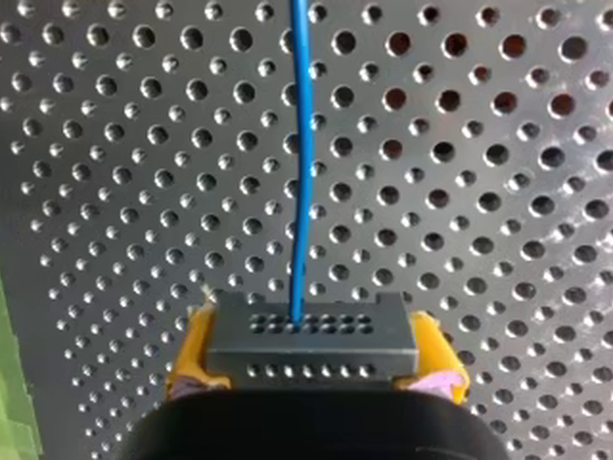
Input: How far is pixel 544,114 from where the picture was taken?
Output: It's 0.216 m away.
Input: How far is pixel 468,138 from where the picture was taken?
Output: It's 0.226 m away.
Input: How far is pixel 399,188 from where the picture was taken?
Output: It's 0.241 m away.
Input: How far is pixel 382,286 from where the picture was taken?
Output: It's 0.265 m away.
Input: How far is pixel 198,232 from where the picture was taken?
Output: It's 0.270 m away.
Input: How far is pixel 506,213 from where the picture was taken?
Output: It's 0.236 m away.
